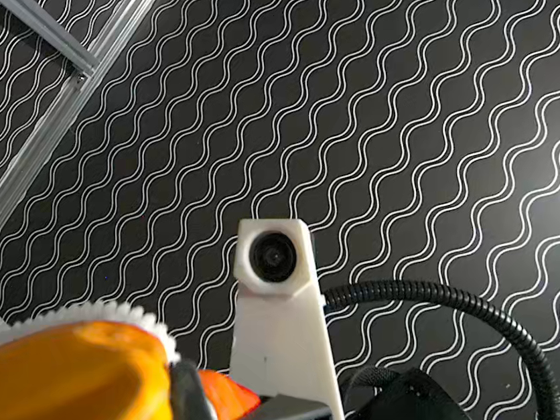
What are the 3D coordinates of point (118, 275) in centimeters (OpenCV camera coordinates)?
(-26.3, 10.0, 72.1)

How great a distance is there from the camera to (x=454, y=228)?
685mm

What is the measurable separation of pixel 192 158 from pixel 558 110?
1.642 ft

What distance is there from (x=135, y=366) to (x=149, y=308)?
0.670 meters

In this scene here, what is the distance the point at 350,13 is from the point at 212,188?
33.7cm

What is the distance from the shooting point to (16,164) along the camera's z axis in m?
0.715

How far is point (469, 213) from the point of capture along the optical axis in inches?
26.96

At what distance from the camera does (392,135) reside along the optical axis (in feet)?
2.287

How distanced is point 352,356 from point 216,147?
333 millimetres

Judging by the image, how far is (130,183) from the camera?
727 millimetres

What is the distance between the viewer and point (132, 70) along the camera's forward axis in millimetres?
741

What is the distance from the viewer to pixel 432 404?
0.269m

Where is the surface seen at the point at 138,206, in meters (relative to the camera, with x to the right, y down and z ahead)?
(-0.234, -0.004, 0.725)

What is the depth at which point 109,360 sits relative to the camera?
0.272 ft

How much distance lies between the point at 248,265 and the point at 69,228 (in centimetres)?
61.8

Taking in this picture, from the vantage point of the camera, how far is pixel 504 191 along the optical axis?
681 mm

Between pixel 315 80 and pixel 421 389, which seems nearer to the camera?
pixel 421 389

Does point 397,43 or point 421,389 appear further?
point 397,43

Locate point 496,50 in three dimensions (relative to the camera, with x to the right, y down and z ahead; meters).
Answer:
(0.293, -0.214, 0.690)

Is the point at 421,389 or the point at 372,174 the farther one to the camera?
the point at 372,174

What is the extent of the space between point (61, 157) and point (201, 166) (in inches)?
10.31
